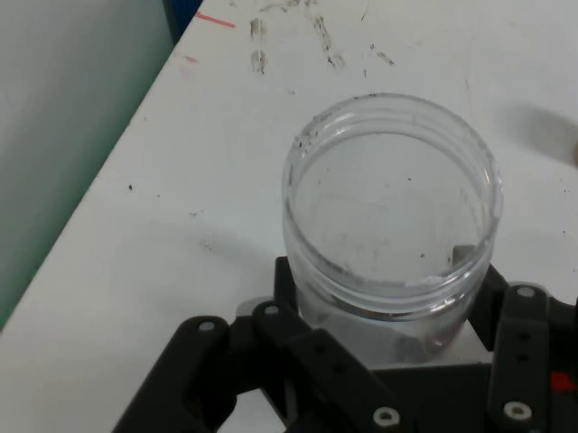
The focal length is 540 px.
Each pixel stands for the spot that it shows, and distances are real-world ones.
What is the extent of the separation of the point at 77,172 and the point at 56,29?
14.9 cm

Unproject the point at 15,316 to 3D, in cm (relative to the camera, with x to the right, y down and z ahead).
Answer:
(-15.3, 5.6, 30.9)

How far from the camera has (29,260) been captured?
53.5 centimetres

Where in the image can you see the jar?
(393, 207)

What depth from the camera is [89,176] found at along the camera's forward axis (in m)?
0.59

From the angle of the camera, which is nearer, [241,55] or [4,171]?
[241,55]

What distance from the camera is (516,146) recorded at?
365mm

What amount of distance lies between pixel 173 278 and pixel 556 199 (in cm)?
24.3

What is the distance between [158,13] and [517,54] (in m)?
0.41

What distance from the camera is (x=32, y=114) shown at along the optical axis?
1.576 ft

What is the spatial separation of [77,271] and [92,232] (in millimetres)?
26

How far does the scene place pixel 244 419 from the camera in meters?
0.29

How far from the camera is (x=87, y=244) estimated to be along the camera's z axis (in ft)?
1.07

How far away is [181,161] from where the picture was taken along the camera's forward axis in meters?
0.35

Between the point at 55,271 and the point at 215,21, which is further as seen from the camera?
the point at 215,21

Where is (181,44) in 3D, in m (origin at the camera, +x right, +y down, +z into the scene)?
(-0.078, -0.123, 0.393)

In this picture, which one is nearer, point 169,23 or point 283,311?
point 283,311

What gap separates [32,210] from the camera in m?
0.52
